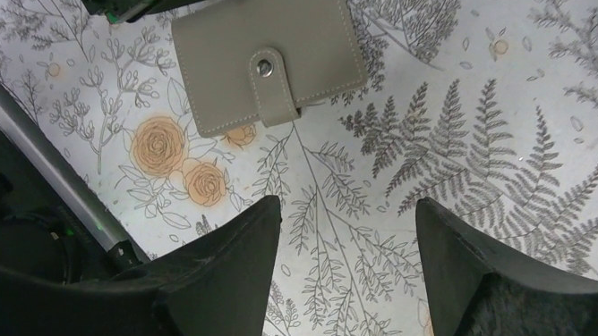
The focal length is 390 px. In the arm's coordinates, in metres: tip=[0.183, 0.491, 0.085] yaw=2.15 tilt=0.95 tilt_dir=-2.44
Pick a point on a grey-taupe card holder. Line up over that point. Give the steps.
Grey-taupe card holder: pixel (270, 58)
Spot straight below the gripper: (371, 199)
Gap right in the picture ≈ -0.053 m
Gap up in the picture ≈ 0.079 m
Picture right, in the arm's axes = (cos(yaw), sin(yaw)) = (cos(2.15), sin(2.15)) = (-0.547, 0.837)
Picture up, in the arm's axes = (-sin(yaw), cos(yaw)) = (-0.837, -0.547)
Move = gap right * picture right + gap up * picture up = -0.053 * (-0.547, 0.837) + 0.079 * (-0.837, -0.547) = (-0.037, -0.088) m
New position = tip + move = (0.183, 0.491) + (-0.037, -0.088) = (0.146, 0.403) m
Distance to move = sqrt((-0.037)^2 + (-0.088)^2) = 0.095 m
Already lined up (within 0.02 m)? 0.095 >= 0.02, so no
